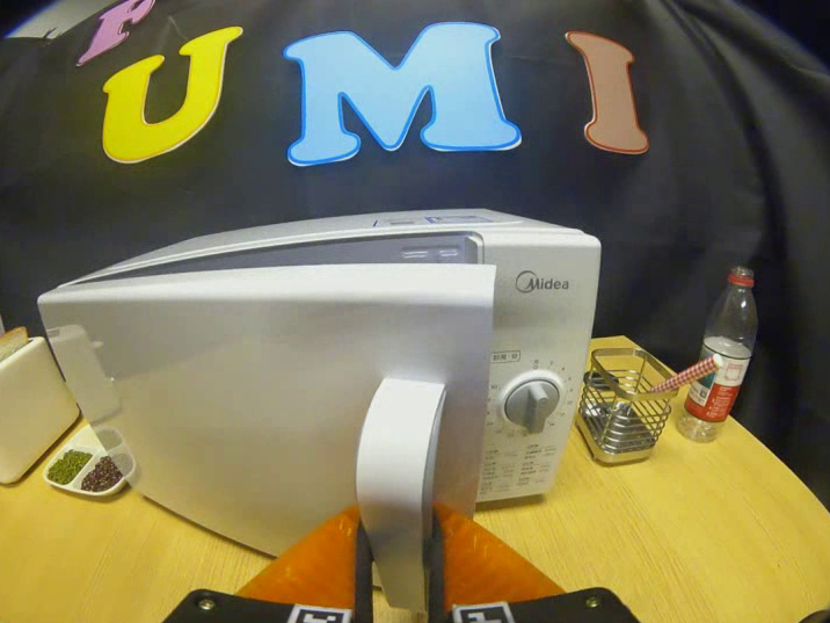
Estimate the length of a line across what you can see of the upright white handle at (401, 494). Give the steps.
Physical size ≈ 2.3 cm
Opposite edges: (356, 490), (433, 497)
Apparent size = sqrt((433 - 356)^2 + (497 - 490)^2) = 77 px
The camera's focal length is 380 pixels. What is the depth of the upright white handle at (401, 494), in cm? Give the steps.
Distance = focal length * physical size / apparent size = 380 * 2.3 / 77 = 11.4 cm
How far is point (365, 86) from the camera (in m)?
0.429
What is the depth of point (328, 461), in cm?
14.8
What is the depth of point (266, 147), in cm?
48.2
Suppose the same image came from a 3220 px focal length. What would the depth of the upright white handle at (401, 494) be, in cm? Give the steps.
Distance = focal length * physical size / apparent size = 3220 * 2.3 / 77 = 96.2 cm
